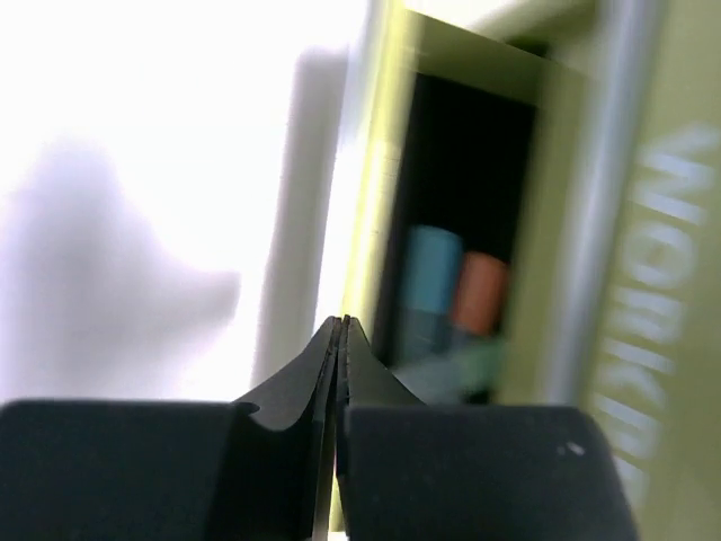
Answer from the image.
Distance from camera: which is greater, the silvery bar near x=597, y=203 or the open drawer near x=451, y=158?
I'd go with the open drawer.

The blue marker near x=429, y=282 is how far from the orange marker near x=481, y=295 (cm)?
That's roughly 3.0 centimeters.

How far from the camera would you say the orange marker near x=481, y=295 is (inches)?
Estimated at 9.9 inches.

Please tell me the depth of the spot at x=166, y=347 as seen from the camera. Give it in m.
Estimated at 0.232 meters.

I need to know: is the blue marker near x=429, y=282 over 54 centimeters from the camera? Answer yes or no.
No.

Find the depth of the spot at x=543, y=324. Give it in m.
About 0.180 meters.

